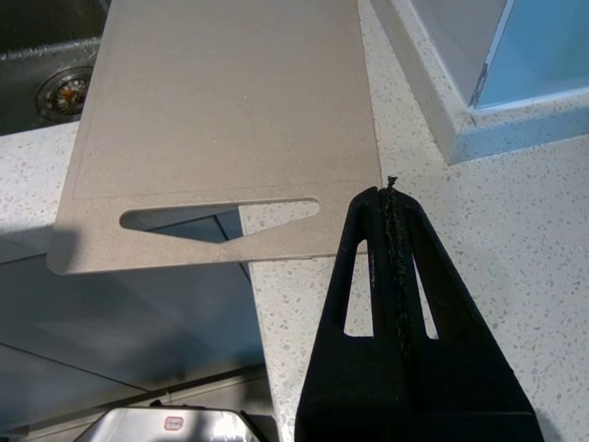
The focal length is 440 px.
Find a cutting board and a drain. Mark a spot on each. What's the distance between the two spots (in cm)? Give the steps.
Cutting board: pixel (226, 123), depth ≈ 38.0 cm
Drain: pixel (62, 92), depth ≈ 68.5 cm
Gap in the image plane ≈ 35.2 cm
Depth gap = 68.5 − 38.0 = 30.5 cm
Distance = √(gap in the image plane² + depth gap²) = √(35.2² + 30.5²) = 46.6 cm
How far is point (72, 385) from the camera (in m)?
0.776
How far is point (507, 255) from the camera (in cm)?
31.9
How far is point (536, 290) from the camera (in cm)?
30.7
